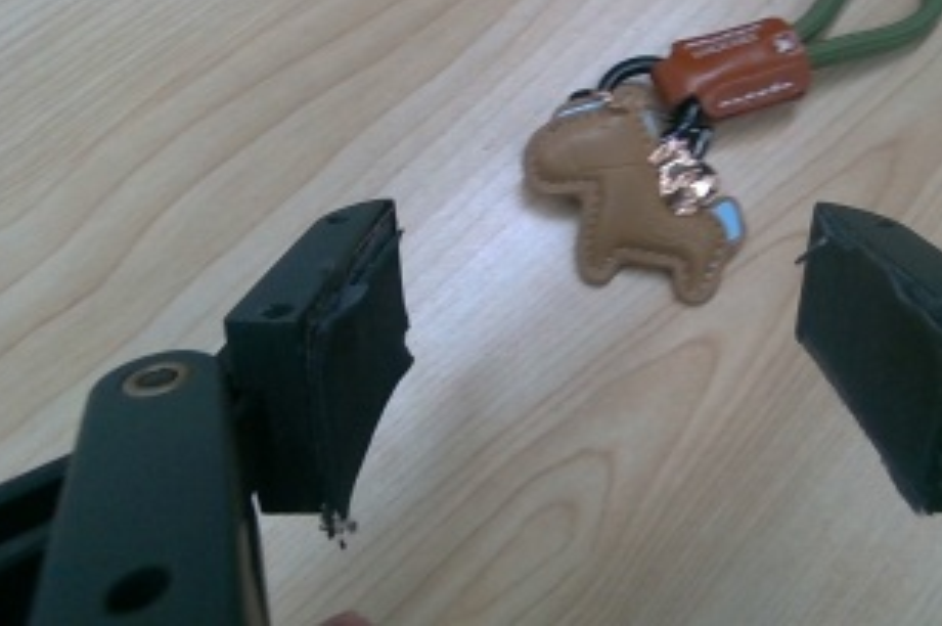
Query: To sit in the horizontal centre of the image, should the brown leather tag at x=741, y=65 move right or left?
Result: left
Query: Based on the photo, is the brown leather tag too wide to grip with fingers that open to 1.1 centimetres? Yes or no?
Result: yes
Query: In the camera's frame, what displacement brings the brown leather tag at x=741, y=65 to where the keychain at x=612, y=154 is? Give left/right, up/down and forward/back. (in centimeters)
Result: left: 3, down: 2 and back: 1
